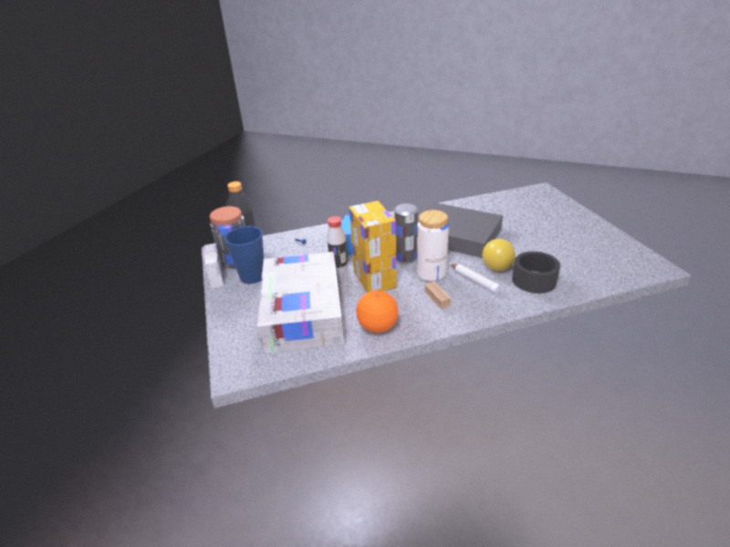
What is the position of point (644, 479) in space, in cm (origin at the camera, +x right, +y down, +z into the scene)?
(93.6, 69.2, 163.7)

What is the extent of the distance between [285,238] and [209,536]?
3.302ft

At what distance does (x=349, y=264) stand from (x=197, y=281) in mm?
1823

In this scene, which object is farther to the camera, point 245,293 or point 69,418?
point 69,418

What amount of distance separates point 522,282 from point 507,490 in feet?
3.055

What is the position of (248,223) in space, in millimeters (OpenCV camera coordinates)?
(-287, -123, 1206)

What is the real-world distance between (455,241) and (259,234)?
460 millimetres

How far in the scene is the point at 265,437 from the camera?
1853mm

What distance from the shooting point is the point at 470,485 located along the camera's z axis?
1.651 meters

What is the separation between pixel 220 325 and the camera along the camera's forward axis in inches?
39.32

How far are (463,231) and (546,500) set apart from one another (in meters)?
1.003

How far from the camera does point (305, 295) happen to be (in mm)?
953

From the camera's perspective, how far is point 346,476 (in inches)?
67.00

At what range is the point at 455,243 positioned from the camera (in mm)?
1173

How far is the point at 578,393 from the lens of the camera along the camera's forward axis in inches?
76.93

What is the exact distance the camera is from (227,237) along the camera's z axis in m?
1.084

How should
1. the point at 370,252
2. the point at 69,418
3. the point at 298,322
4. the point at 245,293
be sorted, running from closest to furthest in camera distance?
the point at 298,322
the point at 370,252
the point at 245,293
the point at 69,418

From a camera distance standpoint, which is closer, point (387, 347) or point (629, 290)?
point (387, 347)

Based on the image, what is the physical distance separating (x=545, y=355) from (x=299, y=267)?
58.51 inches

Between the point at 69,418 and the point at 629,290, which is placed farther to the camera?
the point at 69,418

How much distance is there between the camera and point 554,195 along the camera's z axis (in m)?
1.411

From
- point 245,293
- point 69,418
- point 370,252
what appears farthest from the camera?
point 69,418

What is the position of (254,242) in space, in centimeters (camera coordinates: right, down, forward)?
(-23.9, -6.6, 105.3)
